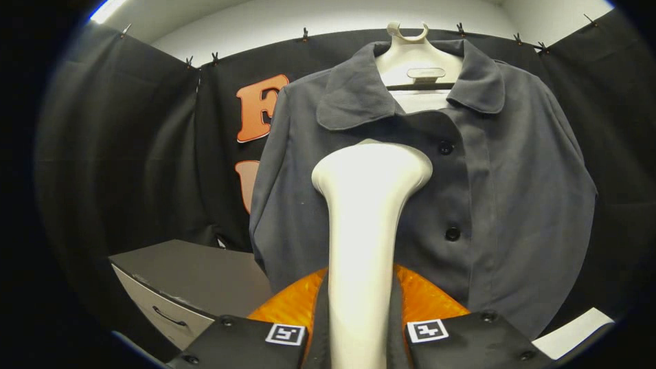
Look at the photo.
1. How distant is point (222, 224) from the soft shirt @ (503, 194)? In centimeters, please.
129.9
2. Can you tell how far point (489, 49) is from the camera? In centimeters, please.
70.5
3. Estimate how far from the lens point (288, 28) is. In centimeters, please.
106.4
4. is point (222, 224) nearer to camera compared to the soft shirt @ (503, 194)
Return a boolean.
False
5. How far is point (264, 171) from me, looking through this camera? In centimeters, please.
24.5
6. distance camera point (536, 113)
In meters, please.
0.184
